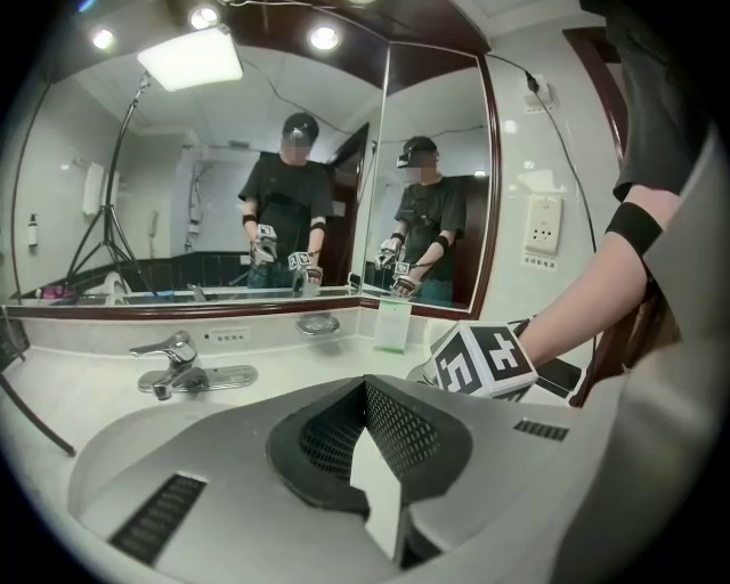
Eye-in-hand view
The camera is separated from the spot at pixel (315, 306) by 0.45 m.
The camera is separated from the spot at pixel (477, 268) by 0.46 m.
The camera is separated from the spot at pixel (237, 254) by 2.00 m.
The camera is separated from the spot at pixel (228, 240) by 1.87 m.
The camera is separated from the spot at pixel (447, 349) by 0.15 m.
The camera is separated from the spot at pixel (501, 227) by 0.40 m.
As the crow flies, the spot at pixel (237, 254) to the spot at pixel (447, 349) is 2.60 m.
